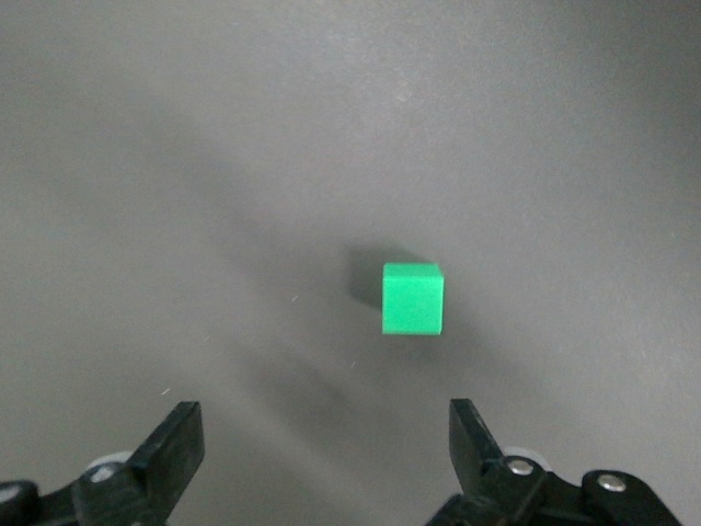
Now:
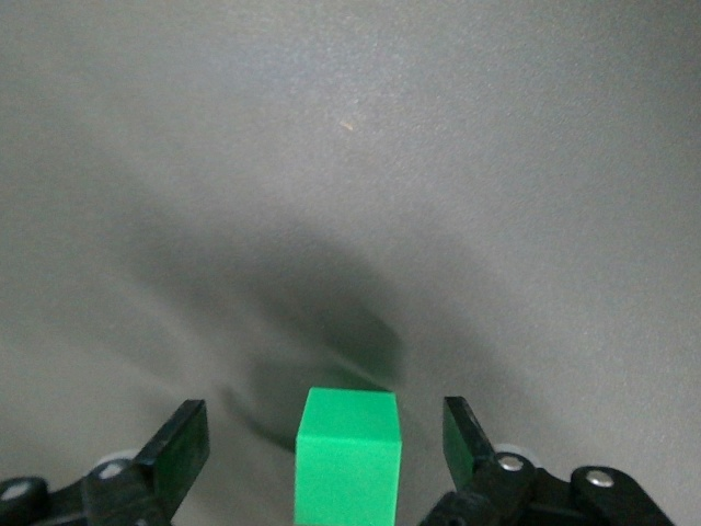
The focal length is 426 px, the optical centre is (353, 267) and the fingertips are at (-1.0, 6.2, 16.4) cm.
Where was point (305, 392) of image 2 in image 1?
[381, 268]
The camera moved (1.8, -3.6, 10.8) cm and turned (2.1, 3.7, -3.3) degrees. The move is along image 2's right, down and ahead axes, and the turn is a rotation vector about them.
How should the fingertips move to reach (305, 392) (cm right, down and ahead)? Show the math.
Match in image 1: (381, 268)
Lens distortion: small
Without the rotation = (381, 268) rotated by (-2.1, -3.7, 3.3) degrees = (353, 284)
Shift in y = 284 - 392 = -108 px
Pixels from centre = 284 - 267 = 17 px
Depth = (focal length * move down - pixels from centre * move ahead) / shift = (426 * (-3.6) - 17 * 10.8) / (-108) = (-1533.6 - 183.6) / (-108) = -1717.2 / (-108) = 15.9 cm
Right of the camera = (x - centre x) * depth / focal length = (305 - 353) * 15.9 / 426 = -1.8 cm
Down from the camera = (y - centre y) * depth / focal length = (392 - 267) * 15.9 / 426 = 4.7 cm
From the fingertips = (right, down, depth) - fingertips = (-1.8, 4.7, 15.9) - (-1.0, 6.2, 16.4) = (-0.8, -1.5, -0.5) cm
Between the fingers? maybe
